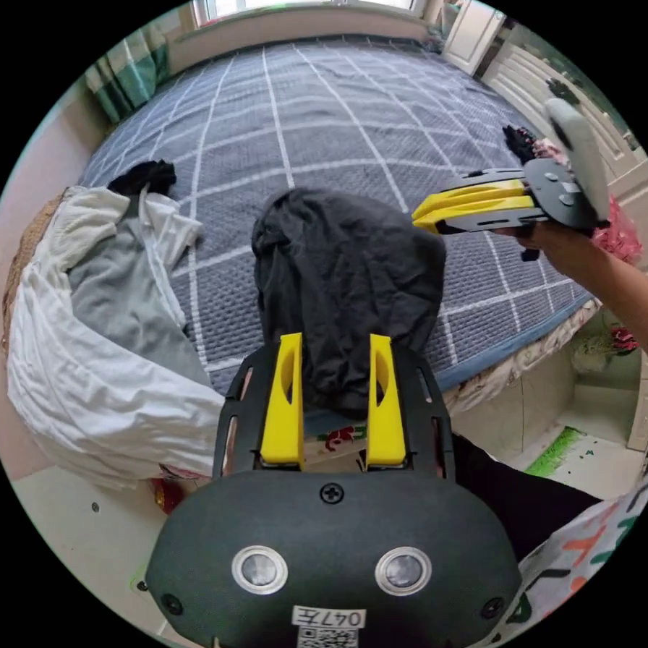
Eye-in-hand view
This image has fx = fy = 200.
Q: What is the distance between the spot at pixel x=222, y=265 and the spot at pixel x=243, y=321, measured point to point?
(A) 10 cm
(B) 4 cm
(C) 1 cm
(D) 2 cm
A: A
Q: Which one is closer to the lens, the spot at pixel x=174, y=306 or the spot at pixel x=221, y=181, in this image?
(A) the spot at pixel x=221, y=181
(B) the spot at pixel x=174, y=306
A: B
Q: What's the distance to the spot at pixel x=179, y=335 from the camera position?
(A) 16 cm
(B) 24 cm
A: B
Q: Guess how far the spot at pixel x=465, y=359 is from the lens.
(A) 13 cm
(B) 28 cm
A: B
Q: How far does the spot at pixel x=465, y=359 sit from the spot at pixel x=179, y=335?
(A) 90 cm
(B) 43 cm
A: B
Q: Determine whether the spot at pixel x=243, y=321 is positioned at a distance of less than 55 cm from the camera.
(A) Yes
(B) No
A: A
